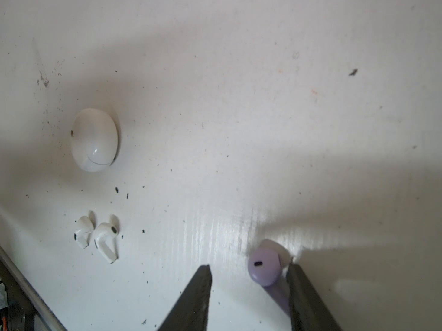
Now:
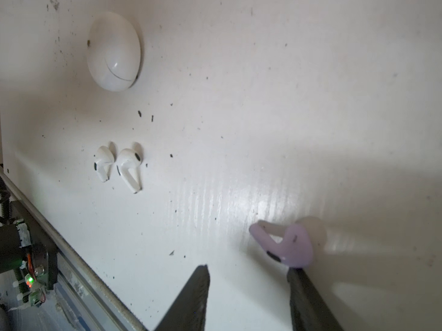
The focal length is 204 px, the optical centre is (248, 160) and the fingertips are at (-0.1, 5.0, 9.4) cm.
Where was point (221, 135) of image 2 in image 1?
[183, 219]
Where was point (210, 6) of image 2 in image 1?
[172, 114]
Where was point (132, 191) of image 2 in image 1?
[108, 262]
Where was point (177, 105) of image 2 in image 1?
[148, 188]
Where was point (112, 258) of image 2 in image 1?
[89, 323]
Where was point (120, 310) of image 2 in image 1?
out of view
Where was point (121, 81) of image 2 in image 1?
[99, 165]
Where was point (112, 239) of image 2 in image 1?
[90, 304]
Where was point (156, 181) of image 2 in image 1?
[130, 251]
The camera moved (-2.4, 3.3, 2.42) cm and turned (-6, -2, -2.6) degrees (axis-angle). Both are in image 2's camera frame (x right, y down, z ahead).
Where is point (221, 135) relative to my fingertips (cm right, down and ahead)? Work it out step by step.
In image 1: (183, 219)
Lens distortion: small, but non-square pixels can throw off triangulation
Depth by eye: about 11.2 cm
Right of the camera = (x - centre x) * depth / focal length = (221 - 248) * 11.2 / 204 = -1.5 cm
Down from the camera = (y - centre y) * depth / focal length = (135 - 160) * 11.2 / 204 = -1.4 cm
Offset = (right, down, depth) - fingertips = (-1.5, -1.4, 11.2) - (-0.1, 5.0, 9.4) = (-1.4, -6.4, 1.8) cm
Would closing now pinch that exact spot? no
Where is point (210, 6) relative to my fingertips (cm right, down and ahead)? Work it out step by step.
In image 1: (172, 114)
Lens distortion: small
Corrected for the turn = (172, 114) rotated by (6, 2, 2.6) degrees = (181, 88)
Shift in y = 88 - 6 = 82 px
Pixels from centre = 88 - 160 = -72 px
Depth = (focal length * move down - pixels from centre * move ahead) / shift = (204 * 3.3 - (-72) * 2.42) / 82 = (673.2 - (-174.24)) / 82 = 847.44 / 82 = 10.3 cm
Right of the camera: about -1.9 cm
Down from the camera: about -7.3 cm
Offset = (right, down, depth) - fingertips = (-1.9, -7.3, 10.3) - (-0.1, 5.0, 9.4) = (-1.8, -12.3, 0.9) cm
Would closing now pinch that exact spot? no
